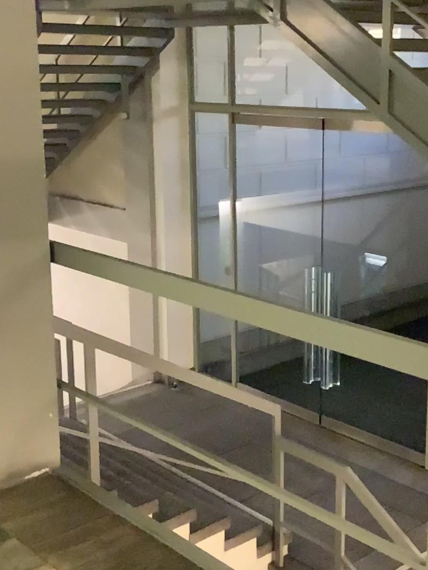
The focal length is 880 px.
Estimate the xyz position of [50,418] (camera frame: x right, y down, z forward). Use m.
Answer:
(-0.63, 0.52, 3.50)

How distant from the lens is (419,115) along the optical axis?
445cm

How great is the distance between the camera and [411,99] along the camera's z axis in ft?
14.7

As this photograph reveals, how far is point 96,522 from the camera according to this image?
3.08 metres

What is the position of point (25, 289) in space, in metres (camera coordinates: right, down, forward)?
(-0.68, 0.02, 3.27)

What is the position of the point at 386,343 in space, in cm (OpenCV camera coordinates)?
(42, 14, 212)

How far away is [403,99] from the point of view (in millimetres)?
4547

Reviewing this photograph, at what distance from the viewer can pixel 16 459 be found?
3398mm

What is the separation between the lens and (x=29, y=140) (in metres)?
3.15

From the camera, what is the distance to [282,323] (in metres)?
2.35

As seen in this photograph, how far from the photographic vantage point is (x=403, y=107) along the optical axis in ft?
14.9

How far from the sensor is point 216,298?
2638 mm
